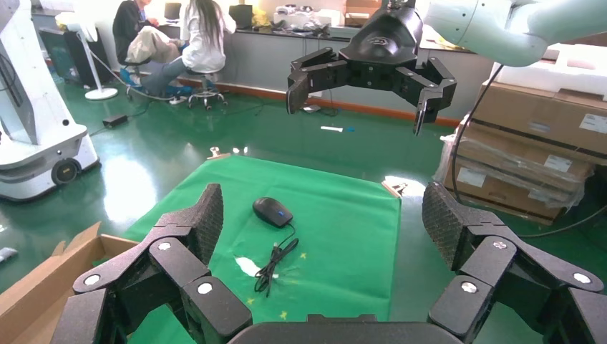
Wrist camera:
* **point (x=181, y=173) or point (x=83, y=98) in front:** Point (x=181, y=173).
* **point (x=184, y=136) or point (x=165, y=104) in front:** Point (x=184, y=136).
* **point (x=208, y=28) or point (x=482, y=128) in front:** Point (x=482, y=128).
